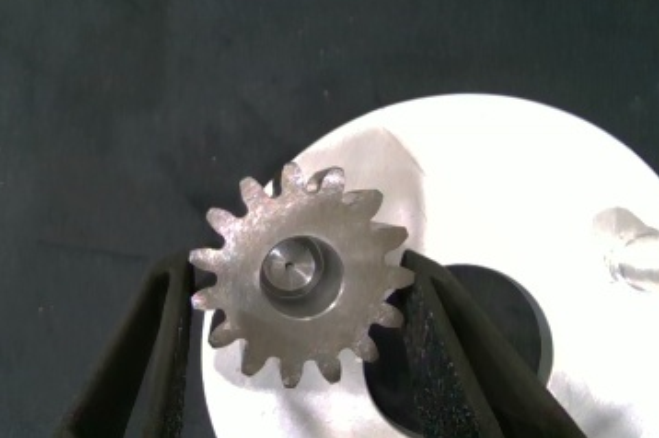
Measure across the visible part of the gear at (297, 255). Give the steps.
True size ~ 3.6 cm
Edges: (286, 166), (310, 360)
Size in pixels = sqrt((310 - 286)**2 + (360 - 166)**2) = 195 px
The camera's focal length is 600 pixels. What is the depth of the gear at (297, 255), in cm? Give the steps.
Depth = focal length * true size / size in pixels = 600 * 3.6 / 195 = 11.1 cm
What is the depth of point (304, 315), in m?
0.11
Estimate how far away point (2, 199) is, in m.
0.16
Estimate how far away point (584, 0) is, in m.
0.15
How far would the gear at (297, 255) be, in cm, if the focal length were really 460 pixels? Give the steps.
Depth = focal length * true size / size in pixels = 460 * 3.6 / 195 = 8.5 cm
